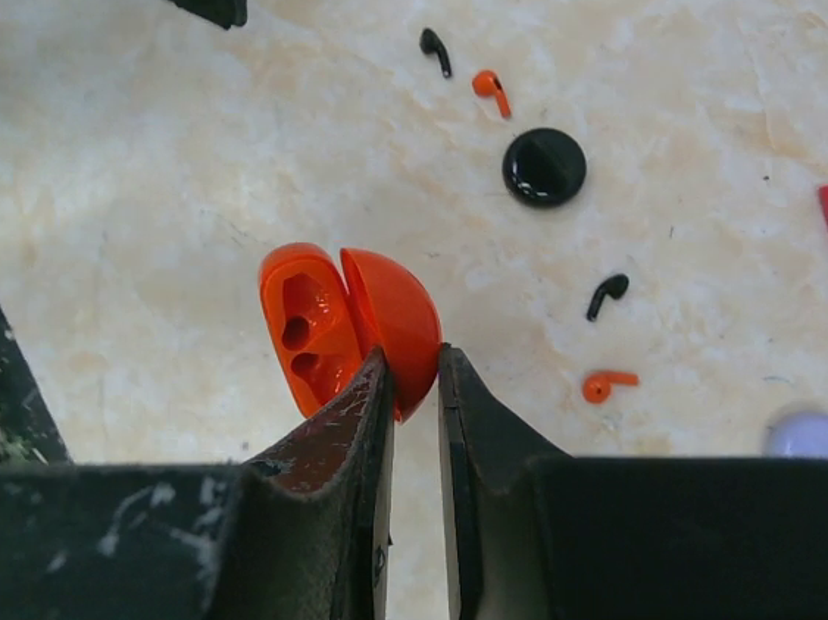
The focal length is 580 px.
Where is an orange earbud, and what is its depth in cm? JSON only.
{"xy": [487, 85], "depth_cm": 35.2}
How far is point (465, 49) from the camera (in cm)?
36.8
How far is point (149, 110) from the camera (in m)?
0.36
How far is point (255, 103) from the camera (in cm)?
35.9
